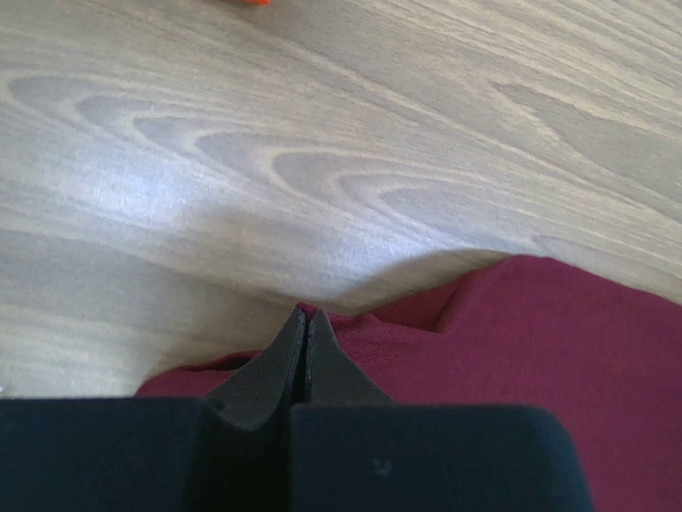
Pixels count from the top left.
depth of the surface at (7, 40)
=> About 186 mm
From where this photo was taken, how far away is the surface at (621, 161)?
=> About 281 mm
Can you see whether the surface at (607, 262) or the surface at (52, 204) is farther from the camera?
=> The surface at (607, 262)
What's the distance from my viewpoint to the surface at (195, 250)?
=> About 211 mm
